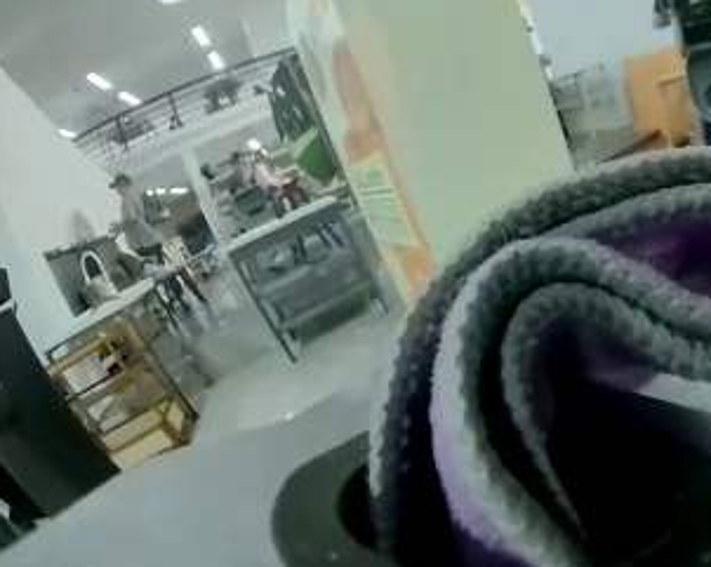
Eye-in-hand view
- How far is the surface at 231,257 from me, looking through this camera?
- ~206 cm.
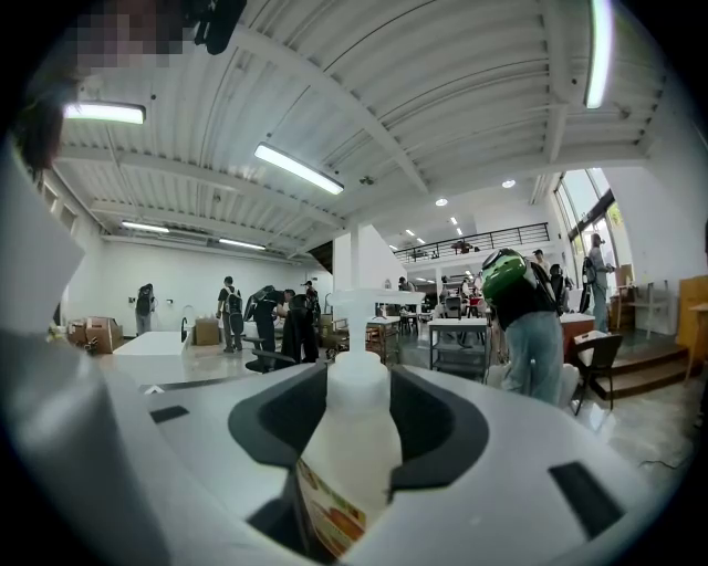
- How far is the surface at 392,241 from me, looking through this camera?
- ~580 cm.
